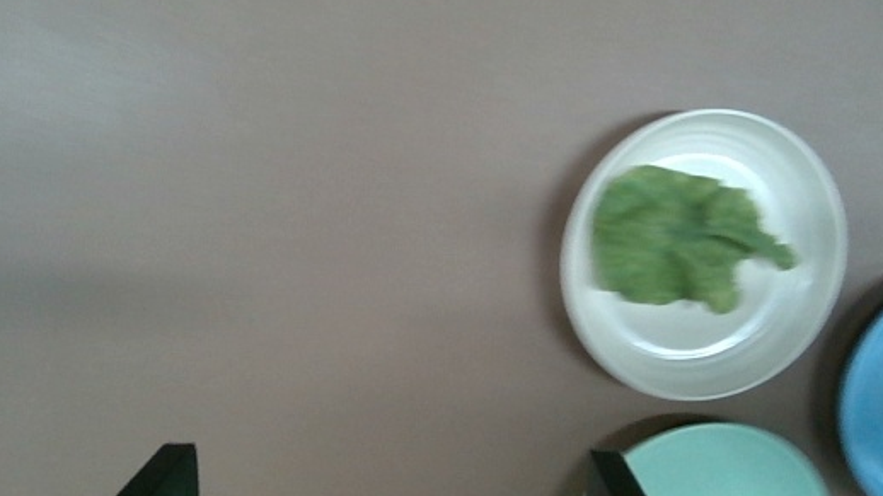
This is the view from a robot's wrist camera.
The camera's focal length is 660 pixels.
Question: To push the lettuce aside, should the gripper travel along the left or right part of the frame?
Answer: right

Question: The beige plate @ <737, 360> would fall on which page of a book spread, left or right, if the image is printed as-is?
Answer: right

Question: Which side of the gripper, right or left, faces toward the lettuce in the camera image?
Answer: right

